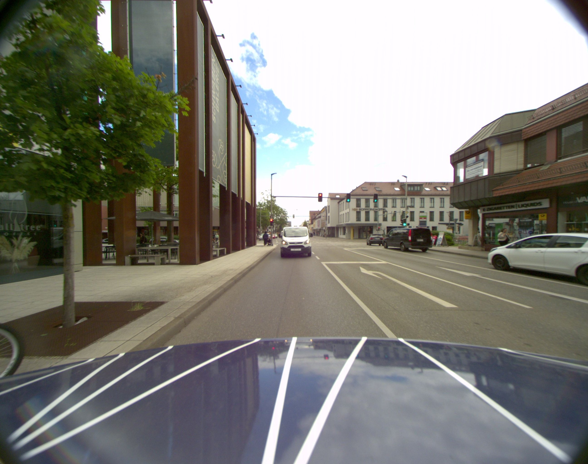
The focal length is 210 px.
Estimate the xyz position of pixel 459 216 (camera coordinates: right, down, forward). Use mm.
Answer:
(38782, -4284, 48566)

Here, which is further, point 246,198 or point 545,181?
point 246,198

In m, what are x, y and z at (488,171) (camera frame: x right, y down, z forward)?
(12.48, -4.04, 13.29)

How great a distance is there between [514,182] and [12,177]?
19229 mm

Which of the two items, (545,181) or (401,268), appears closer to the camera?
(401,268)

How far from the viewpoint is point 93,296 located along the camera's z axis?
5.19 m

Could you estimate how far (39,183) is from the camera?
2535 mm

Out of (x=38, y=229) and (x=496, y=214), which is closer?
(x=38, y=229)

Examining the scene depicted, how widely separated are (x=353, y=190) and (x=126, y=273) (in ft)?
195

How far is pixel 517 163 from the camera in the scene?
12.4 metres

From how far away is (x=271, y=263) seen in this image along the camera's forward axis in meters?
11.5

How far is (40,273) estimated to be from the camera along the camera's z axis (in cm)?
718

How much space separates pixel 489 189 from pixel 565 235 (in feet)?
15.7

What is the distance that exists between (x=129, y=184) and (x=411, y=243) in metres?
16.2

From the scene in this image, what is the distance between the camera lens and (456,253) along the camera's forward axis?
15.0 m

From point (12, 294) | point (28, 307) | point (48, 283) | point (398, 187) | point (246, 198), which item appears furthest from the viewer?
point (398, 187)

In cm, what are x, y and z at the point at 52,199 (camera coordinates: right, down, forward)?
(-316, -46, 269)

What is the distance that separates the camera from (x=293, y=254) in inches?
534

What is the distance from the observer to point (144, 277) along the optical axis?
7.35 meters

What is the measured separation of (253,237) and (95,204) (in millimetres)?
19235

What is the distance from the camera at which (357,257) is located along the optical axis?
13.6 m

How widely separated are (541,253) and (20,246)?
1641 cm

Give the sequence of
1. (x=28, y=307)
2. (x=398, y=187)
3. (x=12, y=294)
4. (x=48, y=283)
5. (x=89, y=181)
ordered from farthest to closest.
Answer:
(x=398, y=187) > (x=48, y=283) > (x=12, y=294) > (x=28, y=307) > (x=89, y=181)
